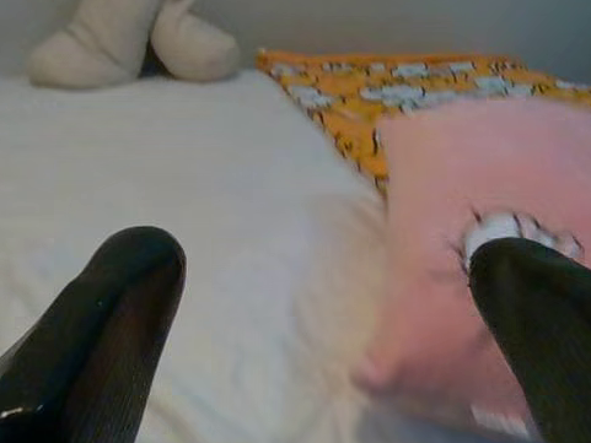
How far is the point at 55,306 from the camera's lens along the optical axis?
0.071 meters

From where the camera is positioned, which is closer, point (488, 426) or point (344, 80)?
point (488, 426)

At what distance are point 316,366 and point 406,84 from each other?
2.946ft

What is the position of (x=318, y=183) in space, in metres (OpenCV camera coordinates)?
(0.031, -0.050, 0.671)

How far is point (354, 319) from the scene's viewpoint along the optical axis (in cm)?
44.4

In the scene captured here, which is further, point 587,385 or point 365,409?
point 365,409

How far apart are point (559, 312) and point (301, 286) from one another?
1.333 feet

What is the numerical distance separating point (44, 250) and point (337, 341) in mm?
310

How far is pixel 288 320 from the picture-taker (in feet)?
1.438

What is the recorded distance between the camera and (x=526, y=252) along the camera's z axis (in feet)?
0.301

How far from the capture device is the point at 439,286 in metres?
0.321

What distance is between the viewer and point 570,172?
38.3 cm

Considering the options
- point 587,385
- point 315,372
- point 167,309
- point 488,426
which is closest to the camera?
point 587,385

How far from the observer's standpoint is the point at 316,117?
905mm

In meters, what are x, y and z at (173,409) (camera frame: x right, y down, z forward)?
(-0.086, 0.134, 0.355)

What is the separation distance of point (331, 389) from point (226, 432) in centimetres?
8.3

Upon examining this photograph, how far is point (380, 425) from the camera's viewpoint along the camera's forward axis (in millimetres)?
349
